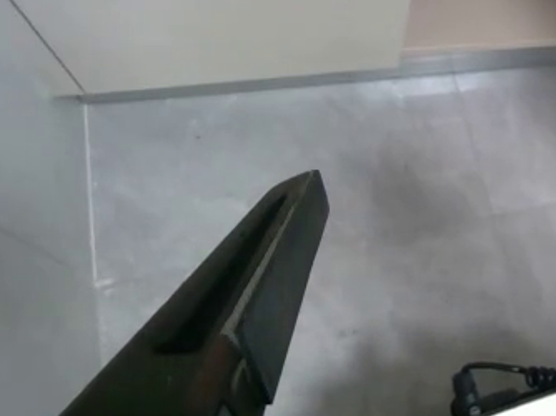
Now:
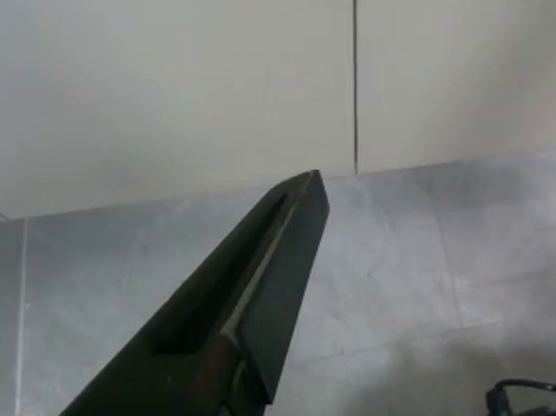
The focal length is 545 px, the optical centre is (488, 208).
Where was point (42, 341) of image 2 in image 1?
[110, 217]
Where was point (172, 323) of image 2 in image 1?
on the gripper
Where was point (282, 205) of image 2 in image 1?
on the gripper
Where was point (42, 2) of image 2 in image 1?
out of view
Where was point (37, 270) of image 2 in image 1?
[100, 153]
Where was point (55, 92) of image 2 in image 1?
out of view
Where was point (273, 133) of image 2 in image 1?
[339, 8]
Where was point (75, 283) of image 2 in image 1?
[136, 166]
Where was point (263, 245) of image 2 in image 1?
on the gripper
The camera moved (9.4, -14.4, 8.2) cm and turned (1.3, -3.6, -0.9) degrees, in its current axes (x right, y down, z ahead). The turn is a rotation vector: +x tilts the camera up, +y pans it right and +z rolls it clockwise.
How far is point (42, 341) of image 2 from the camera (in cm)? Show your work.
In image 1: (110, 217)
Lens distortion: too large to triangulate
Depth: about 66.2 cm
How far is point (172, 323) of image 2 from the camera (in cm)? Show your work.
In image 1: it moves with the camera, so can't triangulate
Depth: about 8.5 cm
